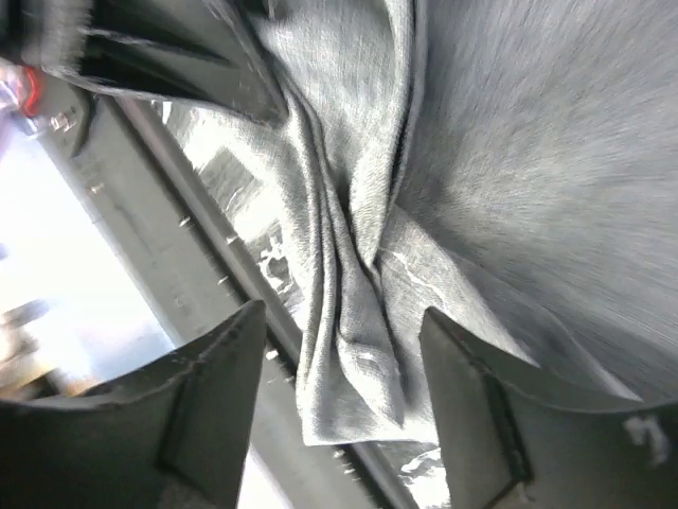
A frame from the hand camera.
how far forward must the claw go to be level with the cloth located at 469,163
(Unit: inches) 1.9 inches
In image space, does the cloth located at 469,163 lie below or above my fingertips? Above
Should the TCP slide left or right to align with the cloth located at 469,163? Right
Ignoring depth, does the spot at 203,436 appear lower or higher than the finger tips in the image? Lower
